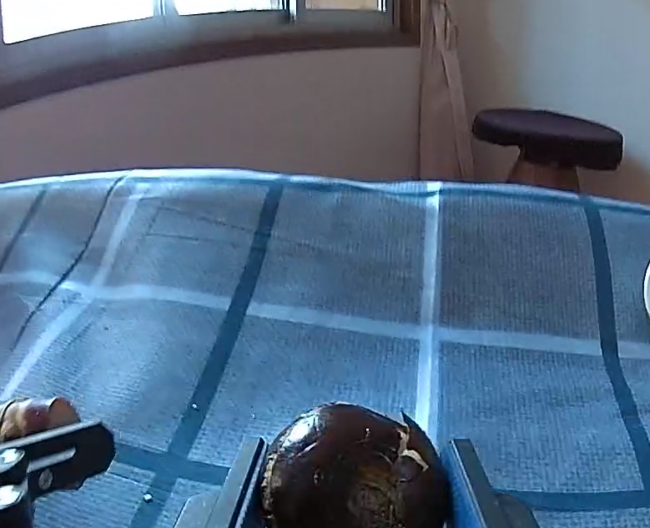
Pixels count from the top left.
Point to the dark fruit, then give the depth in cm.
(355, 509), 9.2 cm
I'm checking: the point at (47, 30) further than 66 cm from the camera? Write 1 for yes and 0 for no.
1
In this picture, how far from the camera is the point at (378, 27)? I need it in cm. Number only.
201.2
